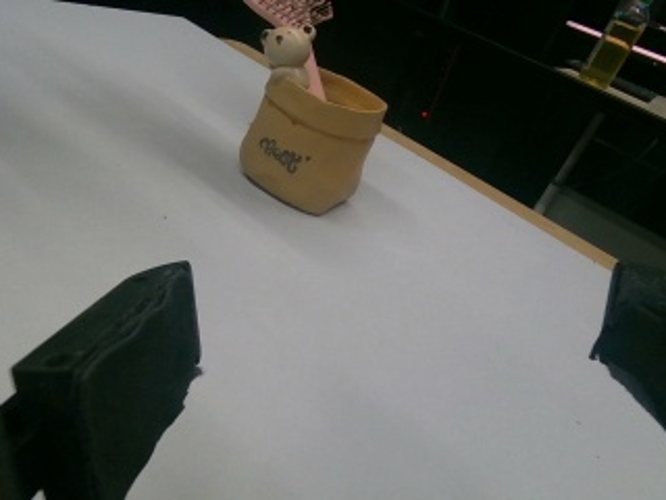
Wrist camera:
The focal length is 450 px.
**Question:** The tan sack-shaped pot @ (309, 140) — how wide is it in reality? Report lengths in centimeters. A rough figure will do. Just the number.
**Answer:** 7

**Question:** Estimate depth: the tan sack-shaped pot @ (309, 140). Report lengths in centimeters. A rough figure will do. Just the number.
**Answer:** 28

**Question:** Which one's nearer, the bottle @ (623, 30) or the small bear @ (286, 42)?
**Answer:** small bear

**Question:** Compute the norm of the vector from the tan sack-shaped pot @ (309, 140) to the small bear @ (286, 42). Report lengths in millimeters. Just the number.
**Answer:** 57

